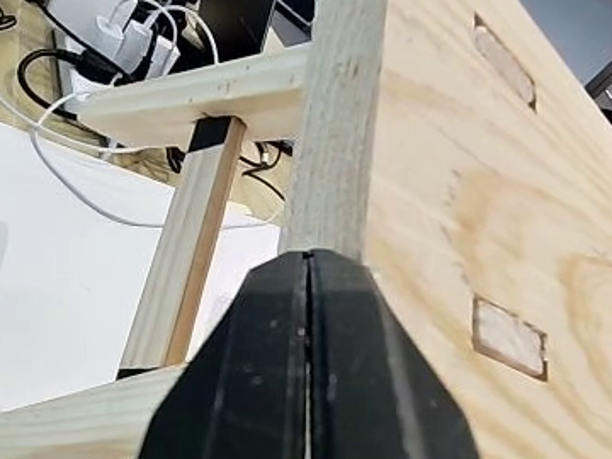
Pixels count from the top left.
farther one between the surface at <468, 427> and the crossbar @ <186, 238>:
The crossbar @ <186, 238>
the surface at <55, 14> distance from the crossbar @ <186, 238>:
48.5 cm
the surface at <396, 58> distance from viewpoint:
12.9 cm
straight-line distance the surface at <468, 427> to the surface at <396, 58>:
9.5 cm
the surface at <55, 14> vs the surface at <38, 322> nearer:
The surface at <38, 322>
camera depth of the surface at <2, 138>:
43.9 cm
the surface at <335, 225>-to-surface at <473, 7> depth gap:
5.7 cm
